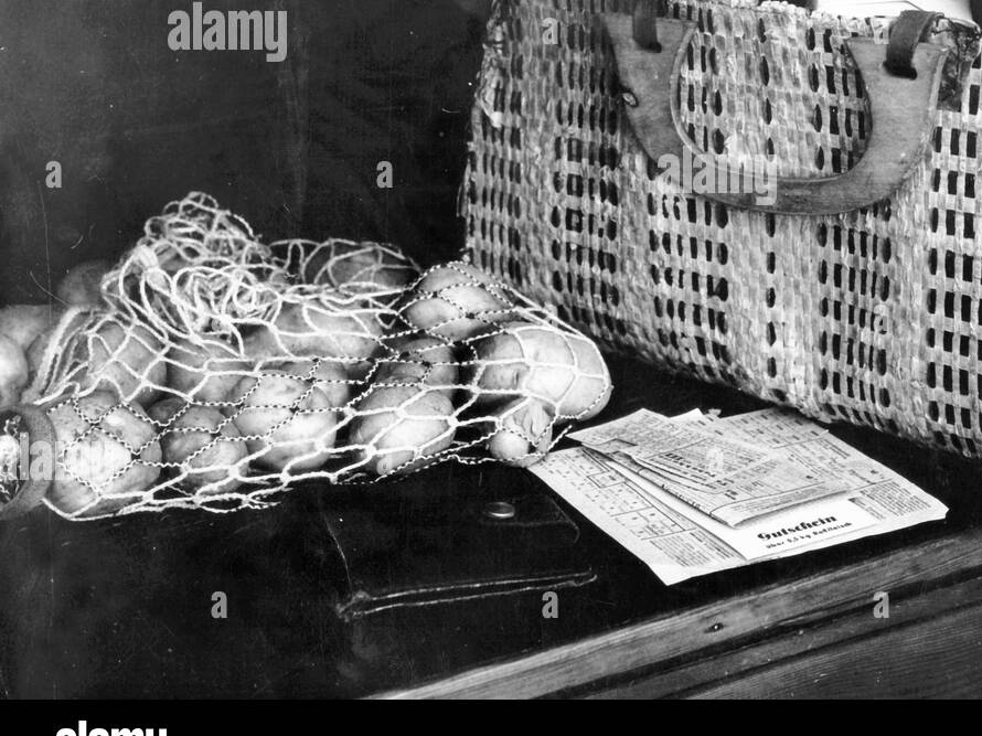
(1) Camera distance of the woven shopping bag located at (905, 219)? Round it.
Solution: roughly 116 centimeters
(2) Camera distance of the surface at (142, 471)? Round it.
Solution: roughly 112 centimeters
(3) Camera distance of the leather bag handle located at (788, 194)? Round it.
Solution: roughly 117 centimeters
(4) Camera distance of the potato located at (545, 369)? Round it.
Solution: roughly 119 centimeters
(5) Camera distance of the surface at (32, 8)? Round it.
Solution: roughly 129 centimeters
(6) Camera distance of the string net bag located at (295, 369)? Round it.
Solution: roughly 117 centimeters
